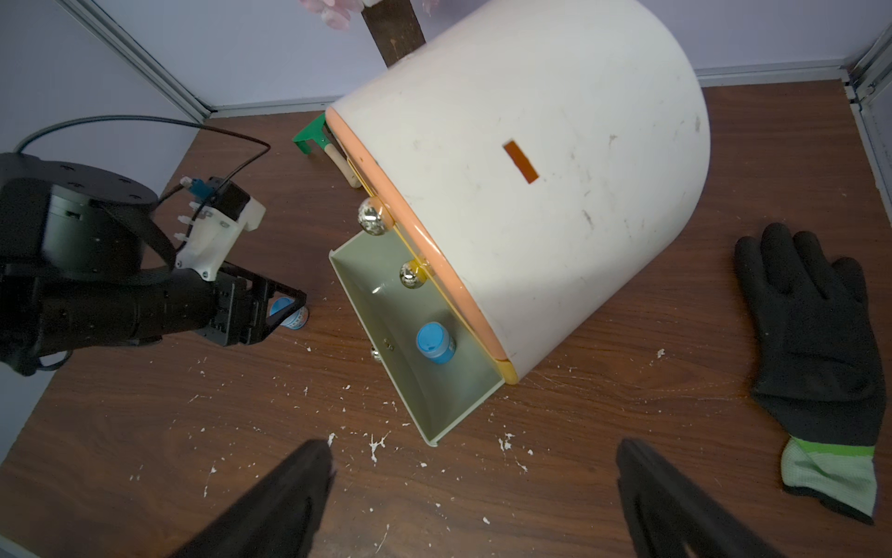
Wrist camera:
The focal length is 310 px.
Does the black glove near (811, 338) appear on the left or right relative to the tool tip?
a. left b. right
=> b
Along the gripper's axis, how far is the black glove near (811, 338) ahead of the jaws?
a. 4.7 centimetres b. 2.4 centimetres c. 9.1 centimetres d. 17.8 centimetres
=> d
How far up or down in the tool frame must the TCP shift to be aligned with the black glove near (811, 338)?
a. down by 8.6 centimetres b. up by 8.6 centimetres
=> a
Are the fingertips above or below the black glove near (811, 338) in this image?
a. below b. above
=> a
